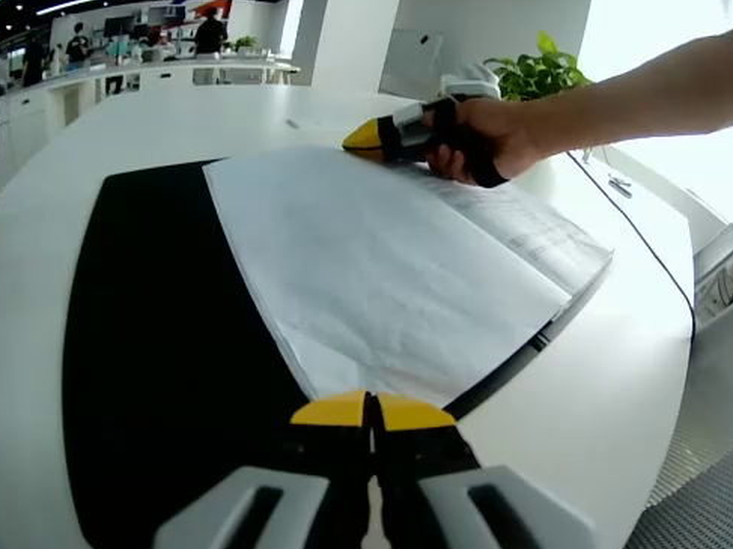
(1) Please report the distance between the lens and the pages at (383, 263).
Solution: 19.9 centimeters
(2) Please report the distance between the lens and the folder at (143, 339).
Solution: 12.2 centimeters
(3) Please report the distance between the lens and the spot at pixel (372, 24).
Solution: 225.5 centimeters
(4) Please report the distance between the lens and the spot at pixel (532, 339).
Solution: 17.4 centimeters
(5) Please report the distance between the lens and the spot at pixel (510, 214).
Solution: 29.4 centimeters
